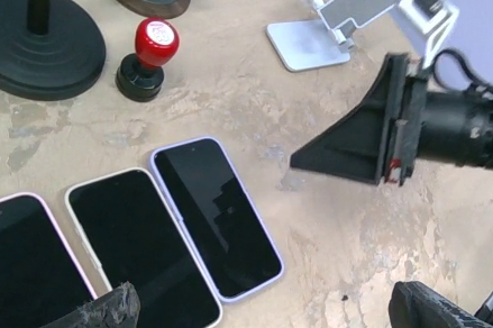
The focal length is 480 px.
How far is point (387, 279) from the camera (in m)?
0.53
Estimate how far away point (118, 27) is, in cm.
46.8
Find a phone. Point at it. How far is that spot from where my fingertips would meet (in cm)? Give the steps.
Where the fingertips would meet: at (273, 293), depth ≈ 14.8 cm
Phone: at (131, 234), depth ≈ 38.5 cm
Ahead = object depth − fingertip depth = 38.5 − 14.8 = 23.7 cm
Right of the fingertips ≈ -12.6 cm
Down from the fingertips ≈ -0.7 cm
Total distance = √(ahead² + right² + down²) = √(23.7² + (-12.6)² + (-0.7)²) = 26.9 cm
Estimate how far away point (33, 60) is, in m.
0.39
